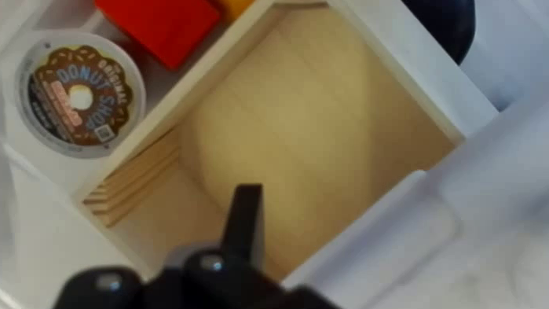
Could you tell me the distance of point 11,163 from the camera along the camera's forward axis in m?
0.272

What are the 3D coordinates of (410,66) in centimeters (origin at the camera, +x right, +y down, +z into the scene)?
(4.5, -2.9, 18.6)

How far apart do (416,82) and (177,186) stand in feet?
0.377

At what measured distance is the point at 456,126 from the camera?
18.7 centimetres

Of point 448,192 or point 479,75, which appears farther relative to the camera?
point 479,75

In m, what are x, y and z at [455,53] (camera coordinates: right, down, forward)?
(0.076, -0.042, 0.238)

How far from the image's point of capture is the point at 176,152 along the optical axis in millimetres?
252

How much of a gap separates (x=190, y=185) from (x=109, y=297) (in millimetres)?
152

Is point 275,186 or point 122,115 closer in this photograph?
point 122,115

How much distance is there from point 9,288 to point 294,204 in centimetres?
12.0

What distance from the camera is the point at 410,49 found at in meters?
0.194

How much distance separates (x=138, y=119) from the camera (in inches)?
8.78

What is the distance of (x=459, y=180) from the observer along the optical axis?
15.0 cm

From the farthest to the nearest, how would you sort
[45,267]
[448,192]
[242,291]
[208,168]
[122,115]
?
[45,267] → [208,168] → [122,115] → [448,192] → [242,291]

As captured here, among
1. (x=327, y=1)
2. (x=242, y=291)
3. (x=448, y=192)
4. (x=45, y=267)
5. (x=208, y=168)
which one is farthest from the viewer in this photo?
(x=45, y=267)

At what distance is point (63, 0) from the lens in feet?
0.707

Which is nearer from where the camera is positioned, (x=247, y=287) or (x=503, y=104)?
(x=247, y=287)

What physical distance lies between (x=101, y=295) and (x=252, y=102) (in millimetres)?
150

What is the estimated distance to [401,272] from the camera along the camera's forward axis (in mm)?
155

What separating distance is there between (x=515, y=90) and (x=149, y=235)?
0.603ft

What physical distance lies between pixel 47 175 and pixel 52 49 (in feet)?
0.254

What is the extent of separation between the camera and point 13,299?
0.589ft

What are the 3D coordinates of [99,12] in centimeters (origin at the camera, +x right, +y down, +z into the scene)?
(-7.2, -5.8, 24.1)
